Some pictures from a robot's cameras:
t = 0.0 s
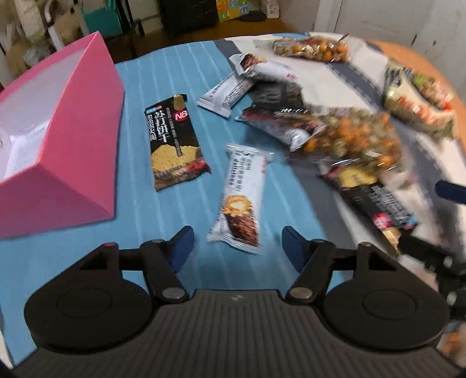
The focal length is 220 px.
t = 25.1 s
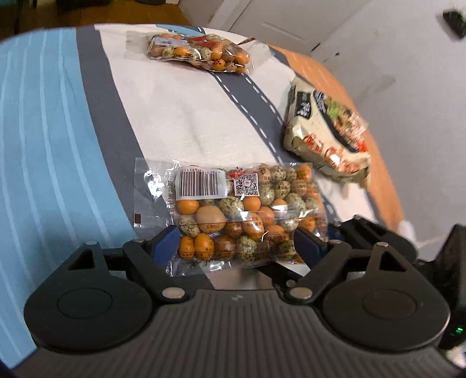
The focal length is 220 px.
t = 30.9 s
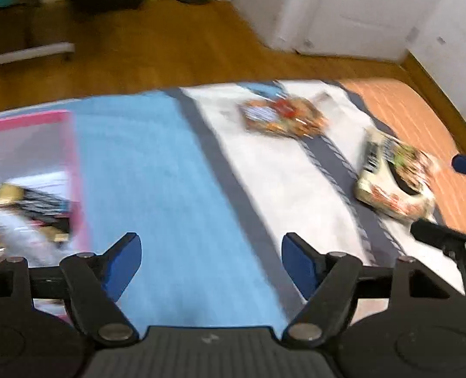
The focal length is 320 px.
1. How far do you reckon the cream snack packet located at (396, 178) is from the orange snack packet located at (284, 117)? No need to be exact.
203 mm
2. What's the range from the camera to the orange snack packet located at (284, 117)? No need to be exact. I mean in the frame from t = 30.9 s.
494 mm
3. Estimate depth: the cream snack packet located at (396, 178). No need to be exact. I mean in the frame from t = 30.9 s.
458 mm
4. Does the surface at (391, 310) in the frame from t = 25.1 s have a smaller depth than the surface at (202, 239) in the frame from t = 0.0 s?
yes
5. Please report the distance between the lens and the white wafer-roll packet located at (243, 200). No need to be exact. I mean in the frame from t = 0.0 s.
176 mm
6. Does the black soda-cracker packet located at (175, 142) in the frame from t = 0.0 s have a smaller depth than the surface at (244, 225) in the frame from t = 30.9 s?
yes
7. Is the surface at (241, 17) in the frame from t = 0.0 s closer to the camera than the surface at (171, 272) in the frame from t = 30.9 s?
no
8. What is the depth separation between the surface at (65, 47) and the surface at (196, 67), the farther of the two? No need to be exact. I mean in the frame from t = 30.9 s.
201 mm
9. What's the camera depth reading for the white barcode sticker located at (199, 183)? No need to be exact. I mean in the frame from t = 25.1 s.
160 mm
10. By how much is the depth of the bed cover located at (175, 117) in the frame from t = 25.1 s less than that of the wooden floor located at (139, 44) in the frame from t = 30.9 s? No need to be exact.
998 mm
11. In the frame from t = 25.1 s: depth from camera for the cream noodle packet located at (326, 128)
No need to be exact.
258 mm
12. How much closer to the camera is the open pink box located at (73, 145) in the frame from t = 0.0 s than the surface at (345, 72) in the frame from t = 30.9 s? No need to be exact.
1364 mm
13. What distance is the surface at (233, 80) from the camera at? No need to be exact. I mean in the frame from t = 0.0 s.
252 mm
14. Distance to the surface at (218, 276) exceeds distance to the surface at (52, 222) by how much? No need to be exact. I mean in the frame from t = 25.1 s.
50 mm
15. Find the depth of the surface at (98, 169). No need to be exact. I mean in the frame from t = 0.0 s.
176 mm
